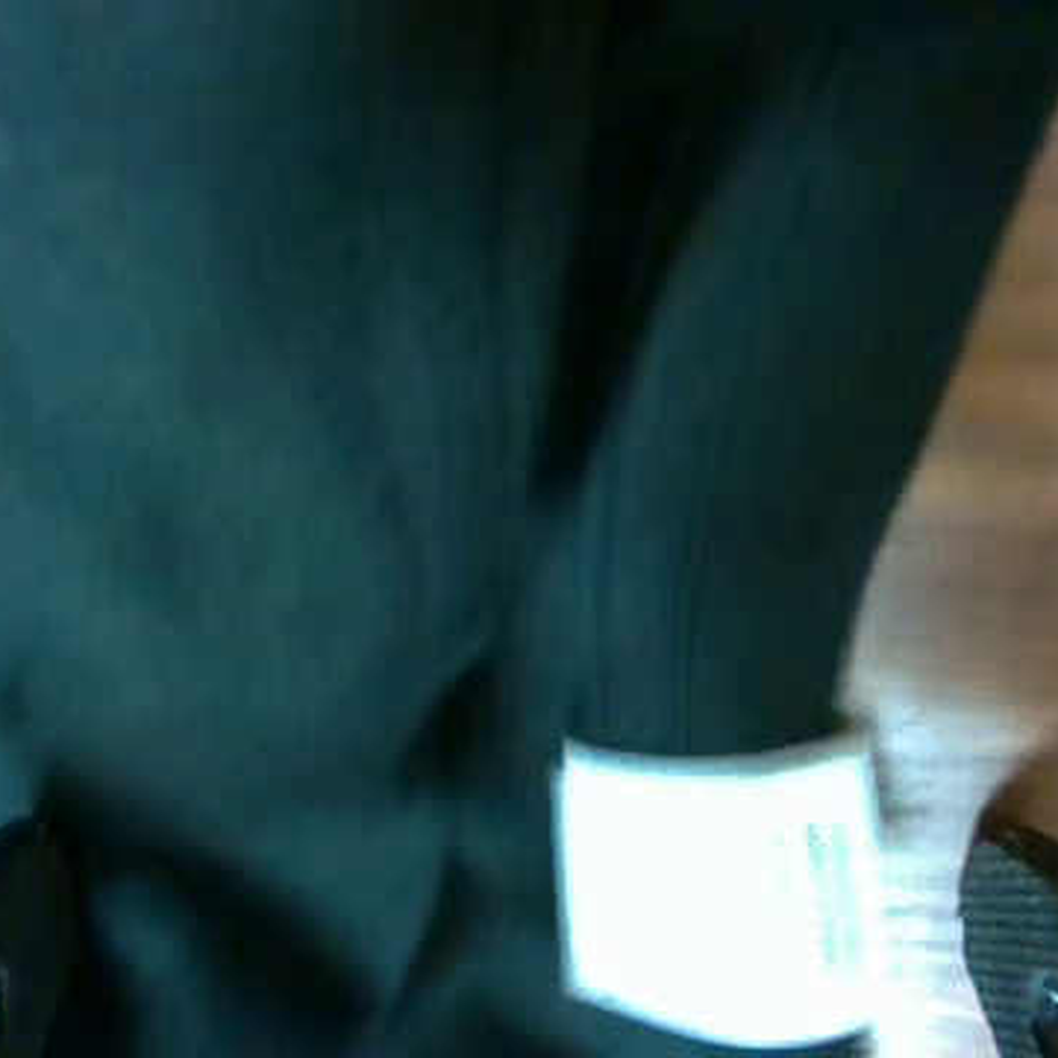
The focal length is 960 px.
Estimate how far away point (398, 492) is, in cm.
8.4
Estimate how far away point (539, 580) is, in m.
0.087
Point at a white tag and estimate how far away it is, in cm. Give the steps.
Pixel: (718, 847)
Opposite edges: (561, 897), (878, 890)
Span in pixels = sqrt((878 - 561)^2 + (897 - 890)^2) = 317 px
Real span: about 3.2 cm
Distance = focal length * real span / span in pixels = 960 * 3.2 / 317 = 9.7 cm
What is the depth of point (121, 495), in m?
0.087
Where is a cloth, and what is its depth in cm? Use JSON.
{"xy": [268, 383], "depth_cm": 8.1}
